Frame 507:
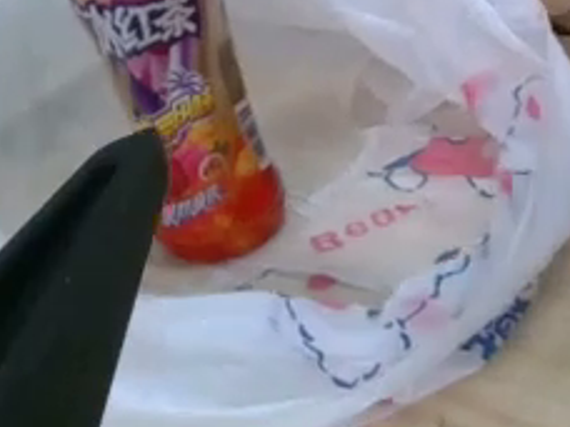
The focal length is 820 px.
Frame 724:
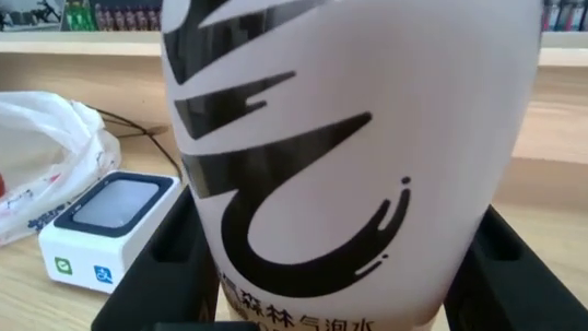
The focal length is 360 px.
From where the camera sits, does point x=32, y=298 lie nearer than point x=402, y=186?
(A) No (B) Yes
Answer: A
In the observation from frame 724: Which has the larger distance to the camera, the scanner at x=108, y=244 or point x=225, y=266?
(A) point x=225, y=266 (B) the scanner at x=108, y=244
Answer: B
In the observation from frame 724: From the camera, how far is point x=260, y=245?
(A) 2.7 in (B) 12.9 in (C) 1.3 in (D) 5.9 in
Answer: A
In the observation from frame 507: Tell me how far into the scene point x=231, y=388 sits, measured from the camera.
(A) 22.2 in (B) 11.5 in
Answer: B
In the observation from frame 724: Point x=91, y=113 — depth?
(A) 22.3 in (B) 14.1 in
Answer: A
